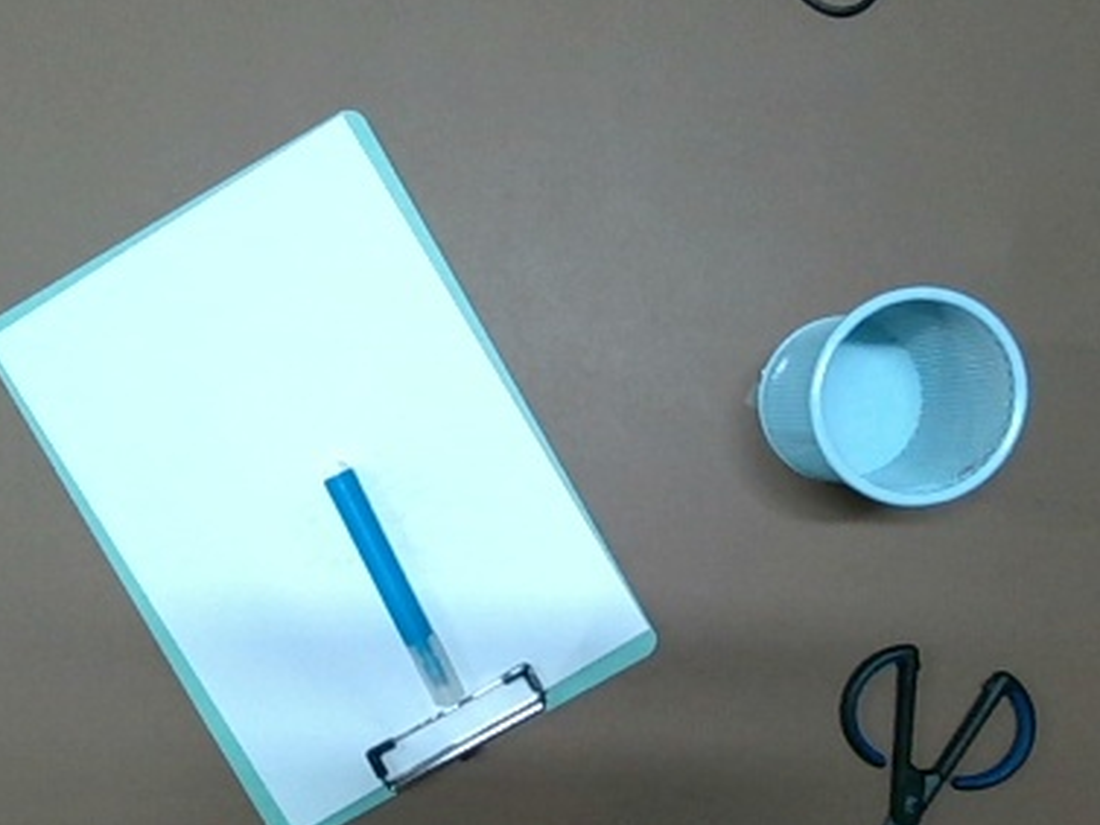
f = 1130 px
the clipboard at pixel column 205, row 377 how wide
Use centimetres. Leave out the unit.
22.2
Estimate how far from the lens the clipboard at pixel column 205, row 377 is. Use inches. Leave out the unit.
22.3
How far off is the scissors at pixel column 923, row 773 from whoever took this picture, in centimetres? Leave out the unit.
56.9
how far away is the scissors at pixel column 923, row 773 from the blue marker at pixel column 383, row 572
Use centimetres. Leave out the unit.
29.1
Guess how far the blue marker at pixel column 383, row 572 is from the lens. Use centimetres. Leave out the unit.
55.8
